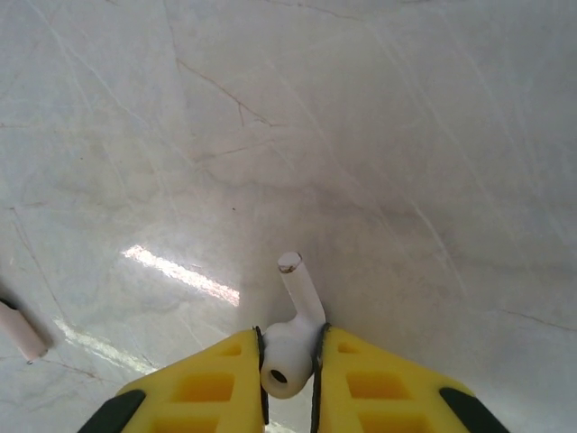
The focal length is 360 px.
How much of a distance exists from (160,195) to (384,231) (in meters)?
0.06

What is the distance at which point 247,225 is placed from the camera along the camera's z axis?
9.0 centimetres

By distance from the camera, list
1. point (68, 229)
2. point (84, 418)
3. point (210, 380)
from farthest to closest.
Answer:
point (84, 418)
point (68, 229)
point (210, 380)

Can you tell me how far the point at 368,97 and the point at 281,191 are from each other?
0.03 m

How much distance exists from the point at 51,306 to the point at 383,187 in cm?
10.6

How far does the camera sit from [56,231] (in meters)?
0.10

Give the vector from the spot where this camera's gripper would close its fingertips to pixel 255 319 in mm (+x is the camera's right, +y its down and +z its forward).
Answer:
(-9, -7, 5)

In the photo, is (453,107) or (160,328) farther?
(160,328)

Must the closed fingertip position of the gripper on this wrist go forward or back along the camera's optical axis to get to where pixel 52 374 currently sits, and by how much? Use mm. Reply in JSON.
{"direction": "forward", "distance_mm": 26}

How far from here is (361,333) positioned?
9.3cm

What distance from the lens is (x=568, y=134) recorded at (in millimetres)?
71

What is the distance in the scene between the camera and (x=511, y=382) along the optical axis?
0.09 meters

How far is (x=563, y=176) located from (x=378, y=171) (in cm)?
3.8

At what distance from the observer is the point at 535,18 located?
0.07 metres

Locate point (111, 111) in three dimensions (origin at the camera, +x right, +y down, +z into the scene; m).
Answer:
(-0.043, -0.027, 0.088)

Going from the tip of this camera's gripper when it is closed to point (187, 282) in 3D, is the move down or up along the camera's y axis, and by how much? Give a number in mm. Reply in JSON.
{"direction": "up", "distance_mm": 17}

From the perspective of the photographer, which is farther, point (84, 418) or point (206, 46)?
point (84, 418)

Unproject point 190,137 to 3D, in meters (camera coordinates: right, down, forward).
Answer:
(-0.023, -0.019, 0.086)

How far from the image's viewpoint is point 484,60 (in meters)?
0.07

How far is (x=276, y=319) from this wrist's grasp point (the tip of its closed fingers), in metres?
0.009

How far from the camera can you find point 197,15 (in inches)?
3.07

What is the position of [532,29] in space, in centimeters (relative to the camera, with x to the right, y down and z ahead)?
(4.8, -3.6, 6.7)

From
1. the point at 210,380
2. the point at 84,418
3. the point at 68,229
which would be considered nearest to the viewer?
the point at 210,380

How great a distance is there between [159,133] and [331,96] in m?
0.04

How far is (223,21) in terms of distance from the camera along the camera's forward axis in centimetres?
7.7

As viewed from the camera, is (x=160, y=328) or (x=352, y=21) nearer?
(x=352, y=21)
